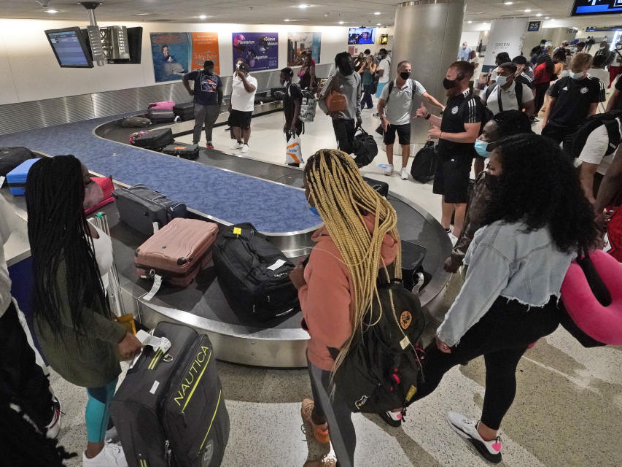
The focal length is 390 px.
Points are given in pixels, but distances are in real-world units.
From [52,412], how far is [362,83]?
1244cm

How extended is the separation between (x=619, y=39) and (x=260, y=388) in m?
34.7

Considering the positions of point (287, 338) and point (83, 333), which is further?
point (287, 338)

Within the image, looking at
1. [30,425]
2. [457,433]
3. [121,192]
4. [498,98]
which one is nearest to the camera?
[30,425]

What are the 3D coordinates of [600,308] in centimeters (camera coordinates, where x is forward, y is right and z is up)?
(146, 108, -28)

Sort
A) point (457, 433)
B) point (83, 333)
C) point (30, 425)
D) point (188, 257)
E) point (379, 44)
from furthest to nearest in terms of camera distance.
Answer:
point (379, 44) > point (188, 257) > point (457, 433) > point (83, 333) > point (30, 425)

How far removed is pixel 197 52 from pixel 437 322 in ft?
42.6

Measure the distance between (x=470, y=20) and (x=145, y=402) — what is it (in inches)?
770

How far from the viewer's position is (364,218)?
148 cm

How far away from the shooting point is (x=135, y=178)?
5447 millimetres

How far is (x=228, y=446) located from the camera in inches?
88.6

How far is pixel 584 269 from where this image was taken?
158cm

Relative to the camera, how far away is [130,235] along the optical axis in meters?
4.20

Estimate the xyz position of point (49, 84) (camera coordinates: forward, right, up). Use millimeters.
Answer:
(9646, -6613, 3765)

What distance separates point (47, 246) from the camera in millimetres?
1494

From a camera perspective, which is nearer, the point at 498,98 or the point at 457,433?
the point at 457,433

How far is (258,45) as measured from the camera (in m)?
15.5

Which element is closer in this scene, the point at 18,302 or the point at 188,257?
the point at 18,302

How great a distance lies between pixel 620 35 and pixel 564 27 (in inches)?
353

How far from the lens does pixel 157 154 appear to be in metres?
6.62

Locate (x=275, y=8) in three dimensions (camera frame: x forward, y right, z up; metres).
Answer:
(8.56, -0.80, 4.98)

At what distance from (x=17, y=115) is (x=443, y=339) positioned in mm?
11070

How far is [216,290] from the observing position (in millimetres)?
3265
